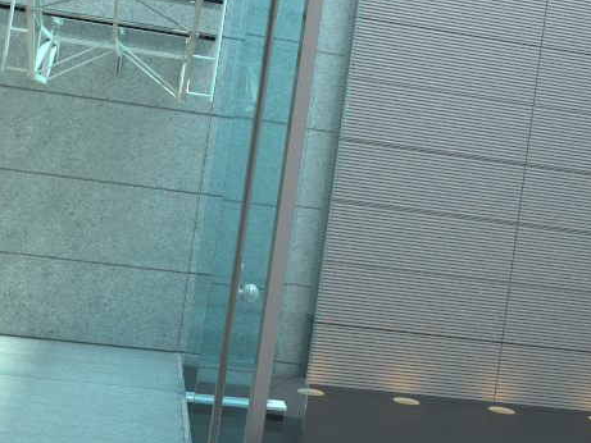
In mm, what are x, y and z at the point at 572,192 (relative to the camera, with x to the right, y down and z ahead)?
(1449, -149, 5869)

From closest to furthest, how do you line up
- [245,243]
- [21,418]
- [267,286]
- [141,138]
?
[267,286], [245,243], [21,418], [141,138]

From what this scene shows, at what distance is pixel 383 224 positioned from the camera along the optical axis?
5.76 meters

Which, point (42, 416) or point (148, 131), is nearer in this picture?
point (42, 416)

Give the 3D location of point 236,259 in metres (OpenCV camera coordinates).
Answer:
(-0.15, 0.10, 2.96)

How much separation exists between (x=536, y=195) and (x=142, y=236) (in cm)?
202

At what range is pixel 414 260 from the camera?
580 centimetres

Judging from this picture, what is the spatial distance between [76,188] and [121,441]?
6.39 ft

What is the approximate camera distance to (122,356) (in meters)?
5.59

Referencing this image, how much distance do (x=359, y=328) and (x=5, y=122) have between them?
2026 millimetres

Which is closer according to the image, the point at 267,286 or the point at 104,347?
the point at 267,286

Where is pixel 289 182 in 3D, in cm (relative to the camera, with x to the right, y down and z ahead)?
(-1, -7, 215)

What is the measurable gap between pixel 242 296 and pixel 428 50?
10.9 ft

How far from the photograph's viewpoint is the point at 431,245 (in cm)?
580

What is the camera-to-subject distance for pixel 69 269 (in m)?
5.76

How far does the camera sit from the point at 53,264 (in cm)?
575

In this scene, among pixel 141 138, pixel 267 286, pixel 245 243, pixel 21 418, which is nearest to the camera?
pixel 267 286

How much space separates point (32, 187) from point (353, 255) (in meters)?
1.62

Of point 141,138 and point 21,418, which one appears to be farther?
point 141,138

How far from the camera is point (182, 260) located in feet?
19.1

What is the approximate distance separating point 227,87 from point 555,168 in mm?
2109

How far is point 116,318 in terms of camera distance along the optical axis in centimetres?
580

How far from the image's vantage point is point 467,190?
5.81 meters
